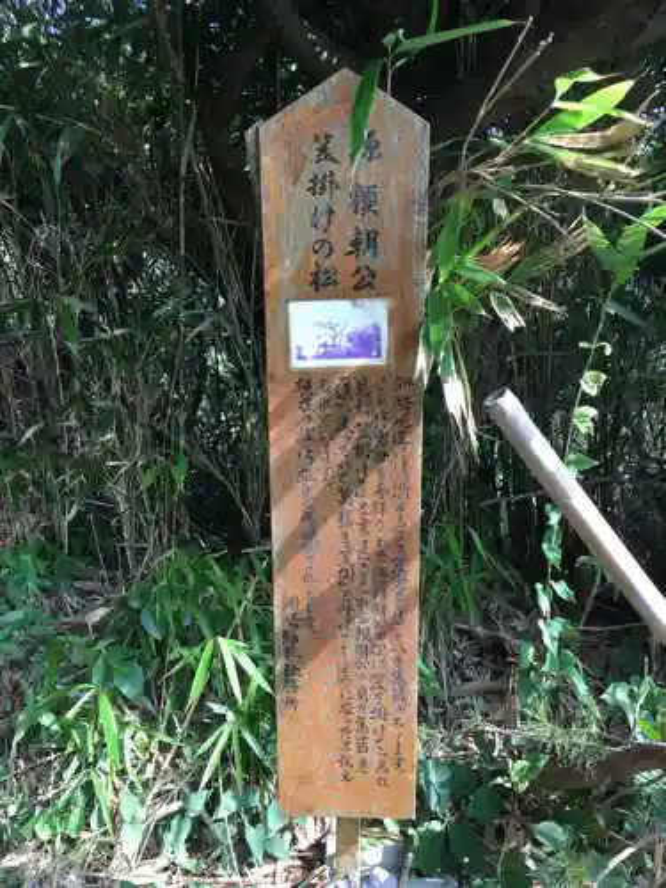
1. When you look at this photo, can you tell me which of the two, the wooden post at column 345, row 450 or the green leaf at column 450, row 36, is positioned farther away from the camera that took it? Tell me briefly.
The wooden post lies farther out.
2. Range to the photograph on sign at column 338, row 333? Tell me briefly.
Approximately 1.76 m.
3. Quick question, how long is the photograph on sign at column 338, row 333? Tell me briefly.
Approximately 0.15 m.
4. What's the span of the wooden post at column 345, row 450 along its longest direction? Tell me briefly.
around 1.24 m
